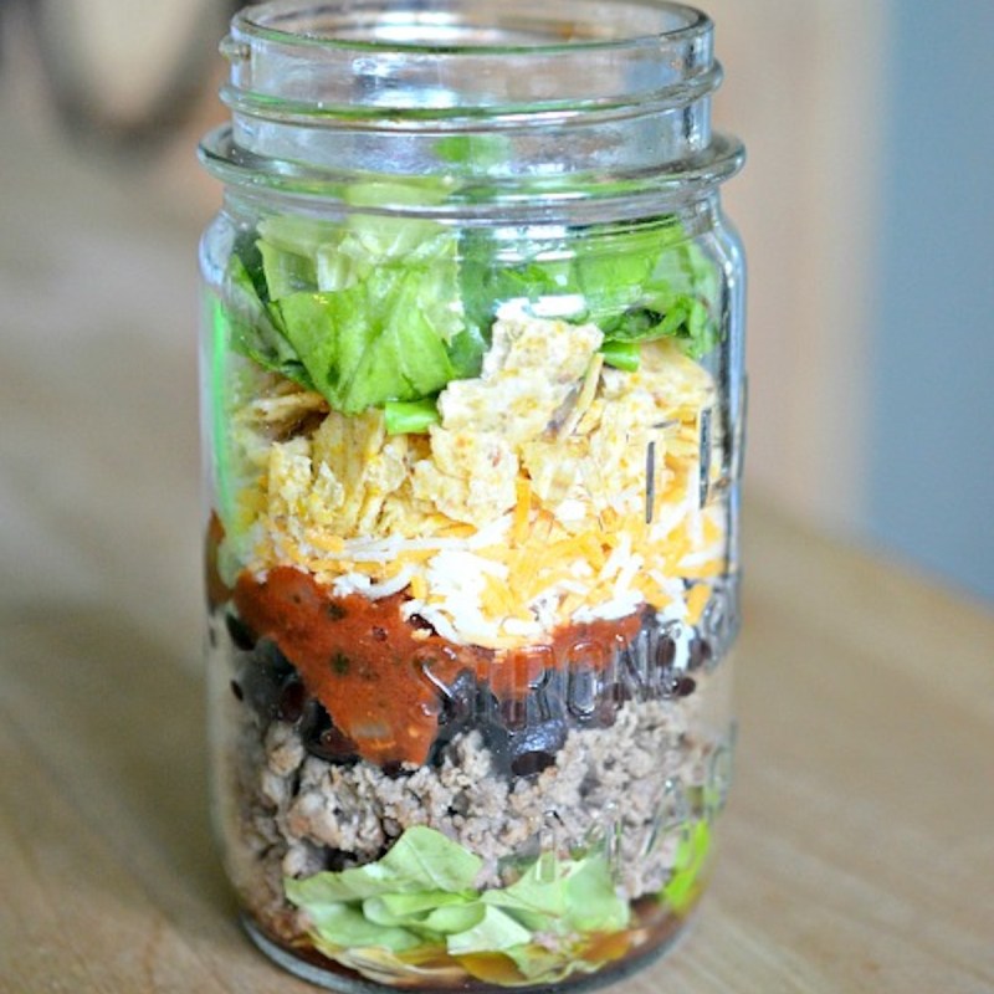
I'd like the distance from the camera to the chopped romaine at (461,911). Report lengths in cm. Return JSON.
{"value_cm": 43.2}

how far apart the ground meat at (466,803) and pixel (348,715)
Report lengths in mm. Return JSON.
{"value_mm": 23}

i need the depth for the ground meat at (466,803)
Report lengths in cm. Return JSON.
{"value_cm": 42.8}

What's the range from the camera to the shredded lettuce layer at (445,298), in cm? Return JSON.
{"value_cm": 41.0}

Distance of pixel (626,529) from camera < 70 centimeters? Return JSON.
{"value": true}

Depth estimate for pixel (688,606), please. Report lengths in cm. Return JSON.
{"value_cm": 44.2}

